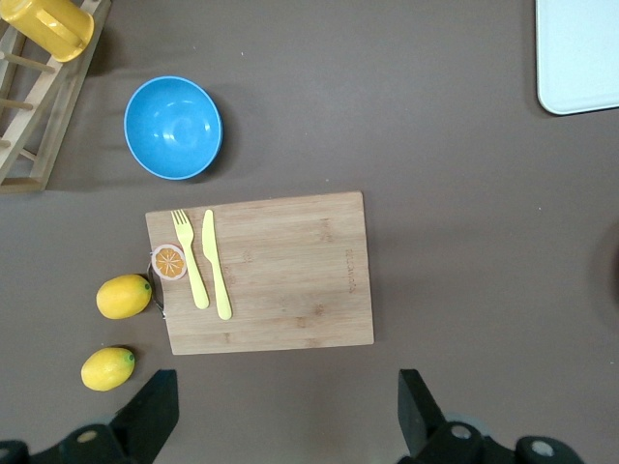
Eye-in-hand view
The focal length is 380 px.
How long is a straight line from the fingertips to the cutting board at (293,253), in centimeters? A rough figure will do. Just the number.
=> 40
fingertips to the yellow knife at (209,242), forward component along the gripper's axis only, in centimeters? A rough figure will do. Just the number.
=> 41
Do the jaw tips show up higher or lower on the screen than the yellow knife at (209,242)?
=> lower
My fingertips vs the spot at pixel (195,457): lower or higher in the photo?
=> higher
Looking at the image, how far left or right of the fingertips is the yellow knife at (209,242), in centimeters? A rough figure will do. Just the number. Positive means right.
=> -15
